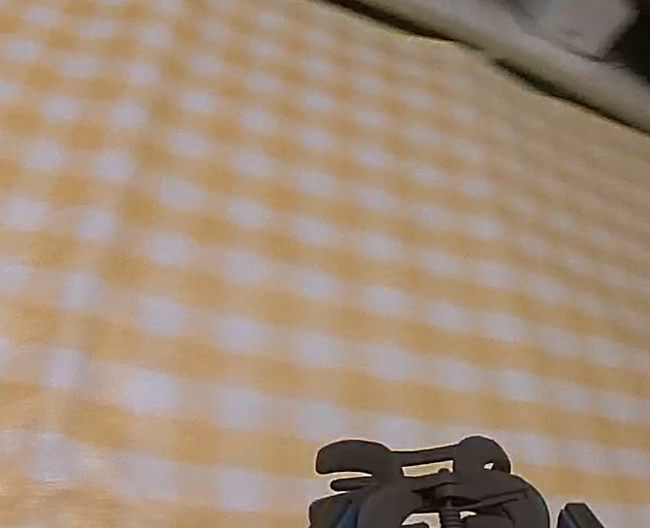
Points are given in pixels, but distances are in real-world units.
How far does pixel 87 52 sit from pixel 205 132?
0.092m

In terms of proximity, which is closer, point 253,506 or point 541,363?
point 253,506

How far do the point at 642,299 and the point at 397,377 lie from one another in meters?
0.242

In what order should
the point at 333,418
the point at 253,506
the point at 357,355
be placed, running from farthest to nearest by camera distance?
the point at 357,355 → the point at 333,418 → the point at 253,506

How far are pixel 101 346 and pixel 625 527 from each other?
28.3 cm

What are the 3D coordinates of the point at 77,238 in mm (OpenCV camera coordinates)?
(-119, -14, 333)

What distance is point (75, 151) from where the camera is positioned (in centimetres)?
36.3

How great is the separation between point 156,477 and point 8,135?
19.7 centimetres

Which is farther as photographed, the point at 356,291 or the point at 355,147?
the point at 355,147

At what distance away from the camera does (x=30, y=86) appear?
37.8 centimetres

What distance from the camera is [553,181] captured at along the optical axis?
54.4cm

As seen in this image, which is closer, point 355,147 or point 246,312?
point 246,312

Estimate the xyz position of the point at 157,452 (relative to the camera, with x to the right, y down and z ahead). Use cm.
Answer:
(-7.0, 7.5, 28.4)

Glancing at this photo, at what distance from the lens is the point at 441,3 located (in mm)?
627

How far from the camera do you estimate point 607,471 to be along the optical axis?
1.220 ft

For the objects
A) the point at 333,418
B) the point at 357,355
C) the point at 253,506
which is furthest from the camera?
the point at 357,355

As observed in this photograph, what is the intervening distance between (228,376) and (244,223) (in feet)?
0.315

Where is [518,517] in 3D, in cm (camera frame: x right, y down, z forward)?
(3.7, 5.0, 13.2)

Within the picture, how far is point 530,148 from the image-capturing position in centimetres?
55.9

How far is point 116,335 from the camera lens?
1.021 feet

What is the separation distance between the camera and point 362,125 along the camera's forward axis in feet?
1.591

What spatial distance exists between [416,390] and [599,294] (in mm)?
191

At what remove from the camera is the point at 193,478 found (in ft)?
0.929
